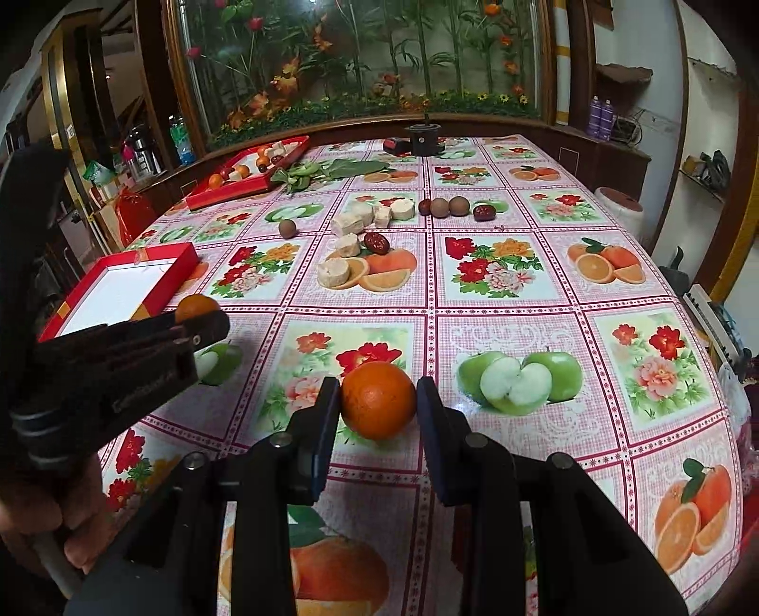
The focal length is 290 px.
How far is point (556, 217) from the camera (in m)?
0.289
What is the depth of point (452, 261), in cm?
25.8
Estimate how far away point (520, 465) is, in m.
0.067
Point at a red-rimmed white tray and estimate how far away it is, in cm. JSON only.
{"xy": [130, 285], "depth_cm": 30.4}
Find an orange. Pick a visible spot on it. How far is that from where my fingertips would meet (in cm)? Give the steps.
Where the fingertips would meet: at (378, 393), depth ≈ 12.9 cm
Orange: at (378, 392), depth ≈ 10.8 cm
Ahead = object depth - fingertip depth = 10.8 - 12.9 = -2.1 cm
Right of the fingertips ≈ 0.0 cm
Down from the fingertips ≈ -0.6 cm
Total distance = sqrt(ahead^2 + right^2 + down^2) = sqrt((-2.1)^2 + 0.0^2 + (-0.6)^2) = 2.2 cm
